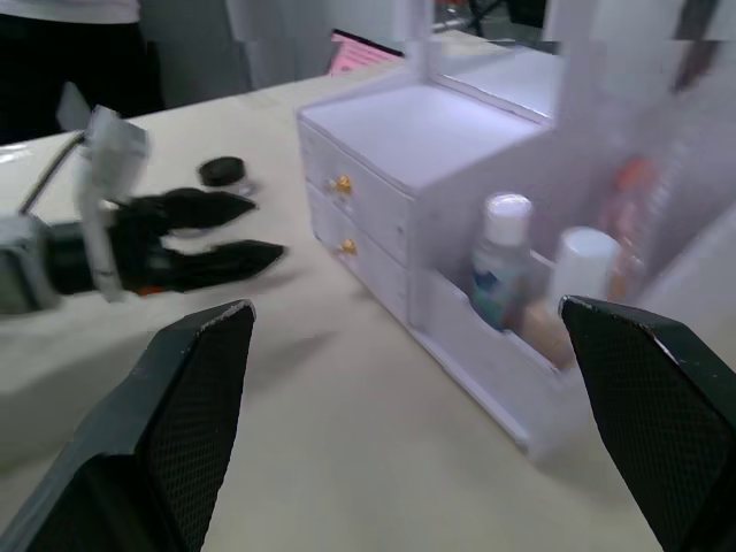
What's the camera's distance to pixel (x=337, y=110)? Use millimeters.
Roughly 336 mm
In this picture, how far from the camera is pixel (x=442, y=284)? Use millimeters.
Roughly 260 mm
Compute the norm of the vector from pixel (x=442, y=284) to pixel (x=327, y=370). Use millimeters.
Roughly 93 mm
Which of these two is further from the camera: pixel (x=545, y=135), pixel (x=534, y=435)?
Pixel (x=545, y=135)
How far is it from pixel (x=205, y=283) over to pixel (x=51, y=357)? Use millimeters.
Roughly 118 mm
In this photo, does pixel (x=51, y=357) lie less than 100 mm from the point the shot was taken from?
Nope
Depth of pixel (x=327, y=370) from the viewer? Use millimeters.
Roughly 291 mm
